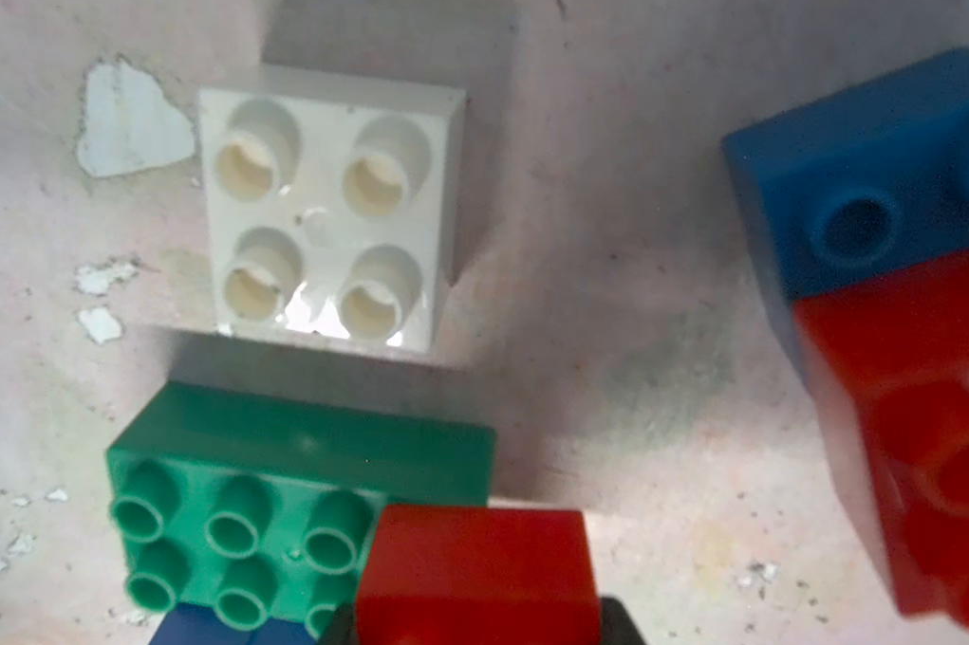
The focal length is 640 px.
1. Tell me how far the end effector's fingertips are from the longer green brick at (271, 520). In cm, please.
3.6 cm
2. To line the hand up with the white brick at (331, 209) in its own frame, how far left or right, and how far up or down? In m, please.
left: 0.017 m, up: 0.055 m
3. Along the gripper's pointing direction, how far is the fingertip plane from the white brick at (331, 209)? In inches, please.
0.6 in
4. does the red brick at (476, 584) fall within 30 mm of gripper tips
yes
